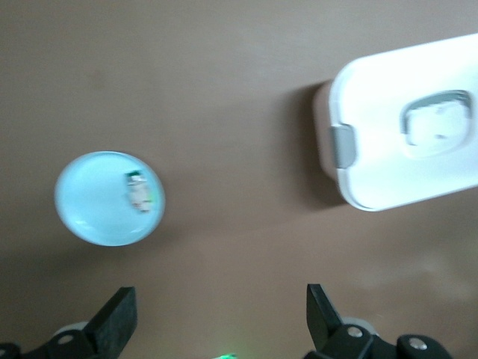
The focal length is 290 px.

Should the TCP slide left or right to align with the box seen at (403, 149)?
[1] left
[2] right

2

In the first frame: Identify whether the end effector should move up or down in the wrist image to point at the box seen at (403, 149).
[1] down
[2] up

2

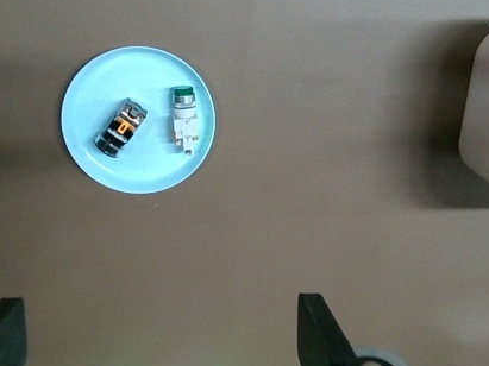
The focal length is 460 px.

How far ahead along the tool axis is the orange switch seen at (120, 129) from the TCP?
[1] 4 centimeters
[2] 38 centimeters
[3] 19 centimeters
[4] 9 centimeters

2

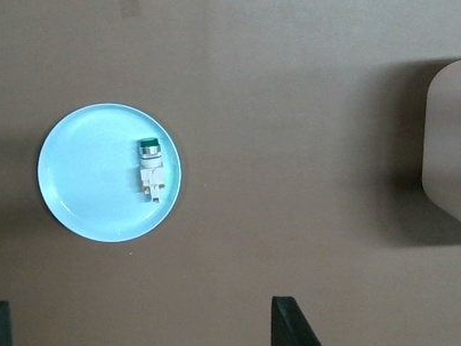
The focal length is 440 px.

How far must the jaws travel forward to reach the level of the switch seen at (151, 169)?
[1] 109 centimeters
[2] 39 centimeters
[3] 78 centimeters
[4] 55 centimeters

2

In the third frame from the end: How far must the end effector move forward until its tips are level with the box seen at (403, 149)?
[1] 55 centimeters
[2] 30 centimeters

2

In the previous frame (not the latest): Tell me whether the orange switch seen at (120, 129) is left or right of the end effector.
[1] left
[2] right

1

